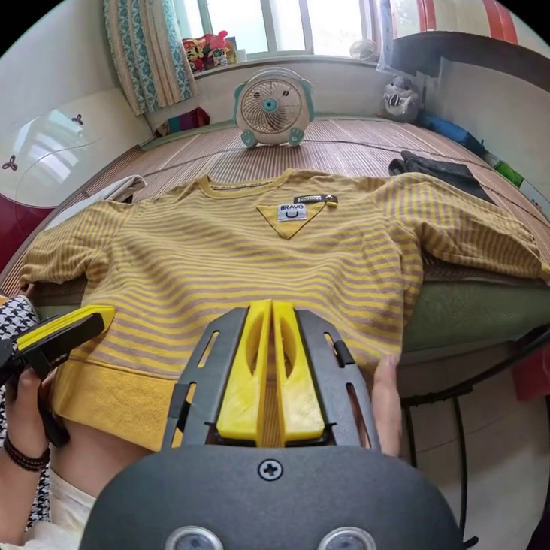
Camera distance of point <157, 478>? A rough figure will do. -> Approximately 3 cm.
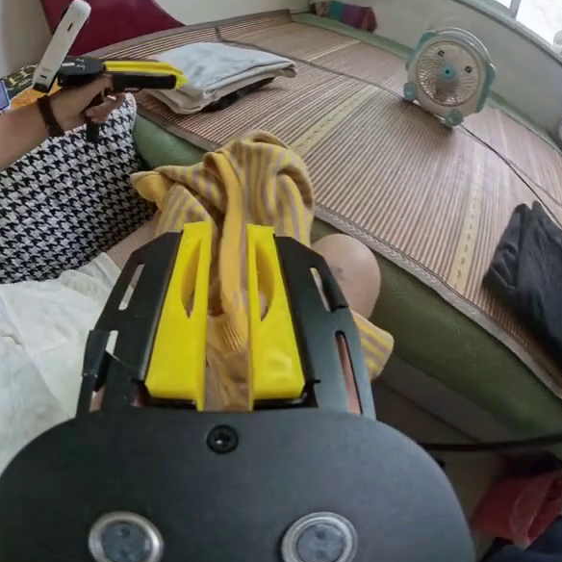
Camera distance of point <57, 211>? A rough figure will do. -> Approximately 47 cm.
